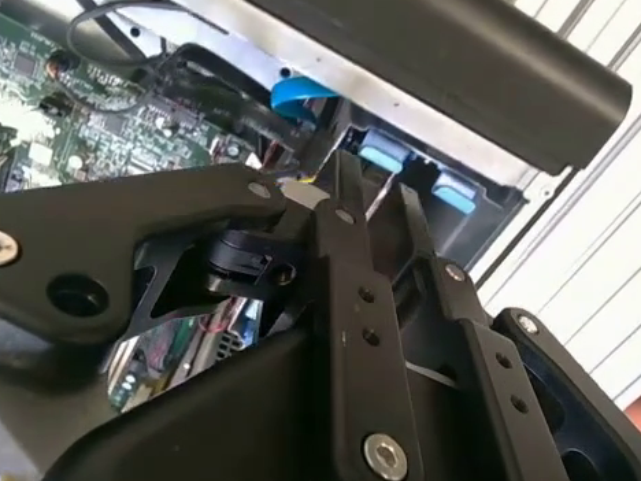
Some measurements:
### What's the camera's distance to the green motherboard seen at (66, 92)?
33.2 cm

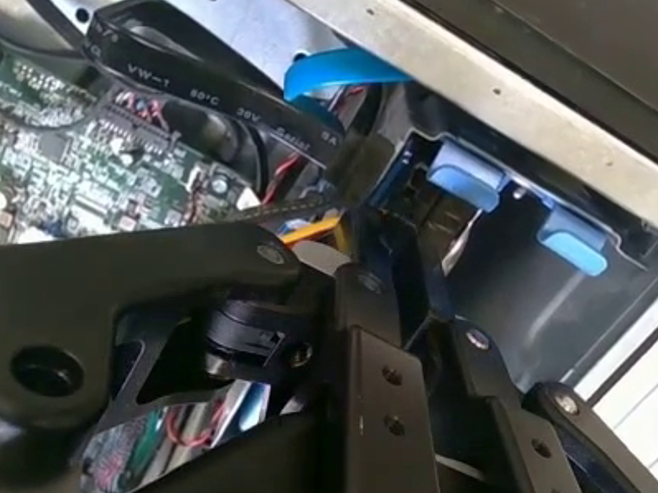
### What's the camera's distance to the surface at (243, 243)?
11.0 cm

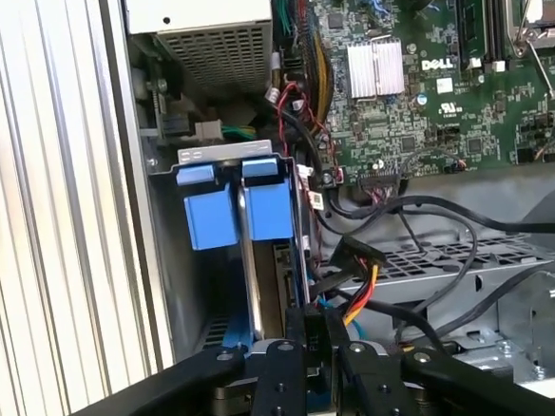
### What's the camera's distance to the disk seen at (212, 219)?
18.0 cm

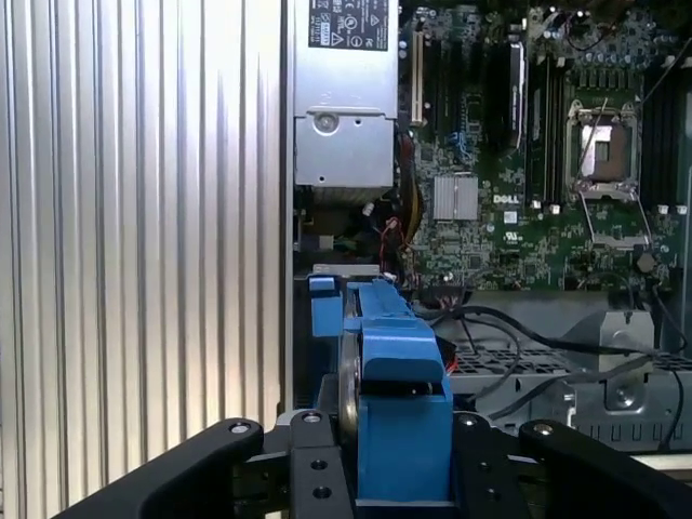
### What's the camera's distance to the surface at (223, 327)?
44.2 cm

